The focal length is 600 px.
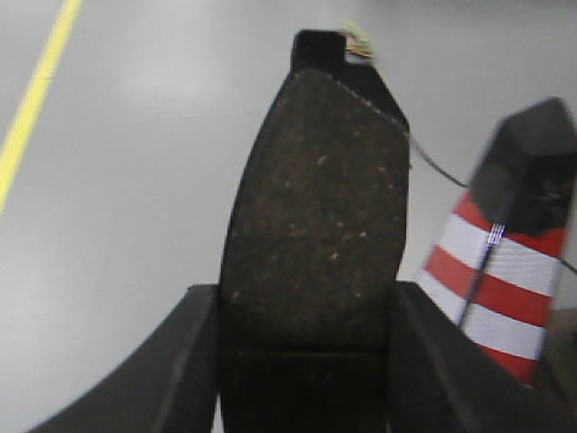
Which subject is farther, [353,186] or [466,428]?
[353,186]

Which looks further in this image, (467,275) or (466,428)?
(467,275)

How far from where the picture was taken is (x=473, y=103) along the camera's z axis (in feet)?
6.607

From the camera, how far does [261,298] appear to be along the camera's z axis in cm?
11.9

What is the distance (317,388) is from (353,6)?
8.539 feet

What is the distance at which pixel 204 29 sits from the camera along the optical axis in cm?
234.1

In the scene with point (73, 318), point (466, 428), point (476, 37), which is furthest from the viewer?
point (476, 37)

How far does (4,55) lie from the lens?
215.3 centimetres

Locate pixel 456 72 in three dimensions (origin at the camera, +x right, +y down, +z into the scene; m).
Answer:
(0.613, -0.524, 2.155)

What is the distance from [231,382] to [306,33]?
20.0 cm

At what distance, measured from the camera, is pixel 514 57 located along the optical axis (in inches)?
88.27

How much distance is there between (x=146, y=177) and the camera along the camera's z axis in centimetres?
168.7

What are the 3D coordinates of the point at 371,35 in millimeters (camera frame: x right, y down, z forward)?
(329, -717, 2347)

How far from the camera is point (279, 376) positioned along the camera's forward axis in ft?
0.397

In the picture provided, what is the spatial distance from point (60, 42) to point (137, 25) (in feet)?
0.971

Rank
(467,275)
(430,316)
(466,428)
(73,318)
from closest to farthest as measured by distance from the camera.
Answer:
(466,428)
(430,316)
(467,275)
(73,318)

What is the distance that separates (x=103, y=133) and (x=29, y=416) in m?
0.907

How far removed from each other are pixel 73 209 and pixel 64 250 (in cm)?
14.7

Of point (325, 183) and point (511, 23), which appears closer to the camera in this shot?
point (325, 183)

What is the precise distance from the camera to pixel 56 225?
1550 mm

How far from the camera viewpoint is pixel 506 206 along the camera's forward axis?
0.828 meters

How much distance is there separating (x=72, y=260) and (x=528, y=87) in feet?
5.256

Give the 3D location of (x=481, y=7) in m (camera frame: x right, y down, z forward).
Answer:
(0.838, -0.907, 2.560)
